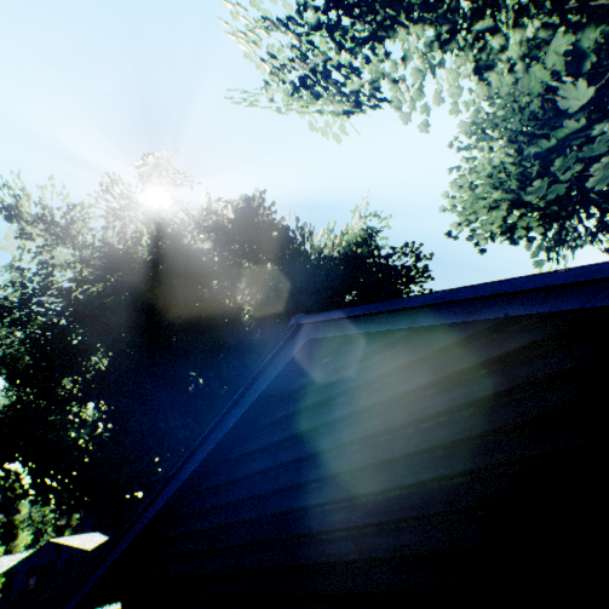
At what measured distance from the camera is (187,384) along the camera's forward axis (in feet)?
68.0

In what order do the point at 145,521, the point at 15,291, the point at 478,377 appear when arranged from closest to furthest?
the point at 478,377 → the point at 145,521 → the point at 15,291

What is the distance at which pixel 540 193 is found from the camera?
977 cm

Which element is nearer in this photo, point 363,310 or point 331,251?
point 363,310

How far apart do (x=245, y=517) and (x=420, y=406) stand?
2.51m

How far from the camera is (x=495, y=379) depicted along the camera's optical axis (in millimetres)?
2853

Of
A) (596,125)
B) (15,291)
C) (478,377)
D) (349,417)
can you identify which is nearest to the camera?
(478,377)

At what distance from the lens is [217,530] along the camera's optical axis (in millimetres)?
4546

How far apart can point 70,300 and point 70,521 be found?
78.0 m

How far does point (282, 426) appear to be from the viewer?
165 inches

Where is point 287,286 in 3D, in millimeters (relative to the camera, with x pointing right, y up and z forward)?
(-1004, 947, 21860)

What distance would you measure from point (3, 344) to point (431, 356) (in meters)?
18.1

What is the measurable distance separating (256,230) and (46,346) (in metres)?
11.8

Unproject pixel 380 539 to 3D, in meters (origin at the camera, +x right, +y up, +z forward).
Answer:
(0.62, -1.95, 3.17)

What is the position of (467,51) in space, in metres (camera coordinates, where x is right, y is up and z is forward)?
(3.36, 5.21, 8.31)

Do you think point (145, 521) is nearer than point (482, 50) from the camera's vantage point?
Yes

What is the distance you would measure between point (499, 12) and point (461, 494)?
10139 millimetres

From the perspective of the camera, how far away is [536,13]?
8975mm

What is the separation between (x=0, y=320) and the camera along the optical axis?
52.1 feet

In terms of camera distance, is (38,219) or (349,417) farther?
(38,219)

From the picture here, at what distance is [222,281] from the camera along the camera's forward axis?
2064 centimetres

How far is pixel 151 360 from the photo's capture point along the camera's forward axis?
18.9 meters

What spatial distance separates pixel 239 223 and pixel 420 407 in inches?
756
